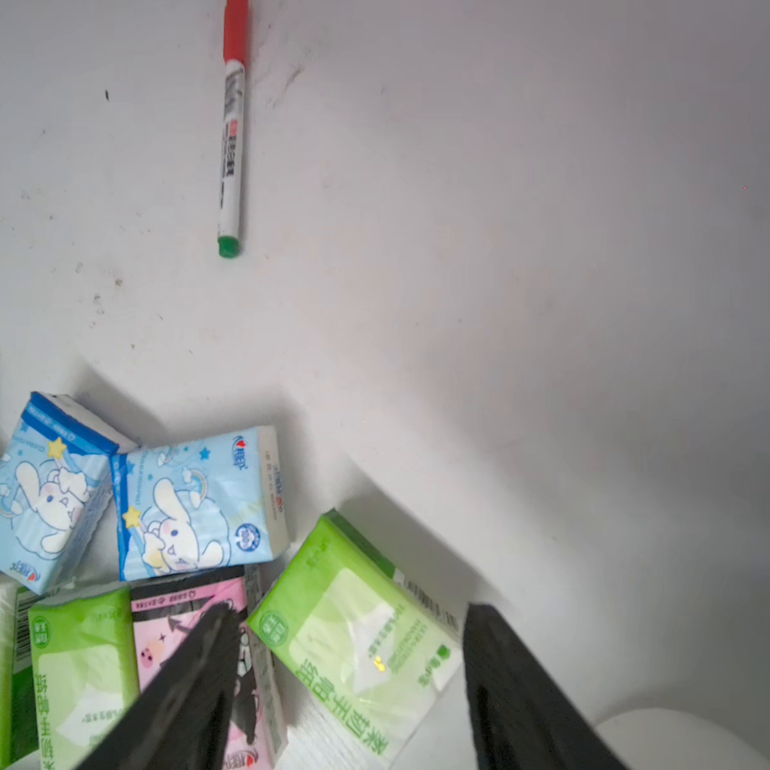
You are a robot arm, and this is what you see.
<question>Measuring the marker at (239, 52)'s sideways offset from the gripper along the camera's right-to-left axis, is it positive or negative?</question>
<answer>positive</answer>
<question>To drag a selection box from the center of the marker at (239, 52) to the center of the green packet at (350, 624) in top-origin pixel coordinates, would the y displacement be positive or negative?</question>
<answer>positive</answer>
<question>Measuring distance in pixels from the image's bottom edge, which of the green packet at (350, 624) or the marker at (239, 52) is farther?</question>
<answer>the marker</answer>
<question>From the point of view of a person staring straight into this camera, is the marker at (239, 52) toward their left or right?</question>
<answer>right</answer>
